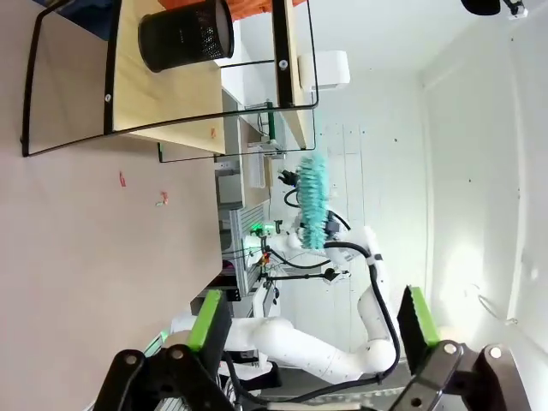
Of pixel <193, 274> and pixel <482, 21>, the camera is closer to pixel <193, 274>.
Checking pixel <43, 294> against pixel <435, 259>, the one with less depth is pixel <43, 294>.
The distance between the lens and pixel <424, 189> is 3.53 m.
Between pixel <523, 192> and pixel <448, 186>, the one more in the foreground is pixel <523, 192>.
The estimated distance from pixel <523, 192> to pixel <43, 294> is 2.46 m.
